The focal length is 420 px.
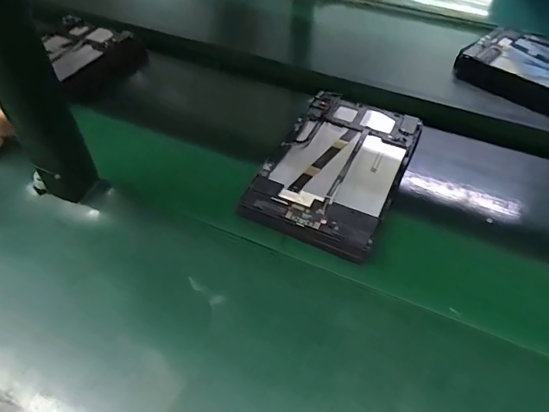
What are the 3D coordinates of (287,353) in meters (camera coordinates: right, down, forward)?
(0.012, 0.135, 0.385)

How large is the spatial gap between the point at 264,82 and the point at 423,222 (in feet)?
2.552

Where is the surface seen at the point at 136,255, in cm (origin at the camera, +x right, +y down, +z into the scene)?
(-14.2, 5.0, 43.0)

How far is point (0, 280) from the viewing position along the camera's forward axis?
1.435 feet

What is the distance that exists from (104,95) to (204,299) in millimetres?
453

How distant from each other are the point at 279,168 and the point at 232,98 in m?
0.628

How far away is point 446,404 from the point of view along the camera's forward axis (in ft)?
1.152

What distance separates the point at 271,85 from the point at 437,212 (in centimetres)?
78.2

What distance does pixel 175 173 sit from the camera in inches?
39.72

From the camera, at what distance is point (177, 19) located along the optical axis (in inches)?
50.53

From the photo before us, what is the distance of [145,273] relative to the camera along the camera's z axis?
42.1 cm

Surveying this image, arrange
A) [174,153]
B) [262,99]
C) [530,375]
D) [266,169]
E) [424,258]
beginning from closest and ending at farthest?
[530,375], [424,258], [266,169], [174,153], [262,99]

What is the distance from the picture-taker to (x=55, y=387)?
0.392 m

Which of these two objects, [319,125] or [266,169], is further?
[319,125]

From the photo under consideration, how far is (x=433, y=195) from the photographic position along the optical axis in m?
0.500

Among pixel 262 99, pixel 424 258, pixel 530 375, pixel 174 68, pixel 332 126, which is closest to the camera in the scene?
pixel 530 375

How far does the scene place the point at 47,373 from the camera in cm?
40.1

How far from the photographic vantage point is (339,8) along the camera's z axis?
2.951 ft

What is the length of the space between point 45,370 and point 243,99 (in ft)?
2.726

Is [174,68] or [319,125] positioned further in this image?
[174,68]

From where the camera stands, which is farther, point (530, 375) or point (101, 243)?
point (101, 243)

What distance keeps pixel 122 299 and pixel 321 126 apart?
1.040 ft

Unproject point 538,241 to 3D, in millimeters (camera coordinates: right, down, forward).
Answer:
(297, 40, 464)
